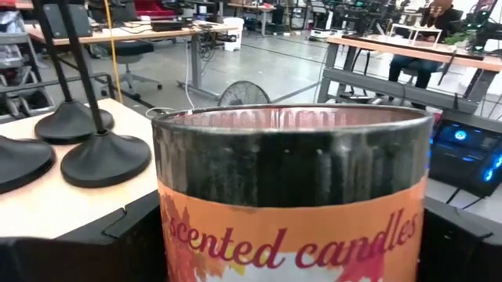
Operator: How far above or below the gripper's pointing line is the round can in the wrist camera image? Reply in plain English.
Robot: Jog 3.1cm up.
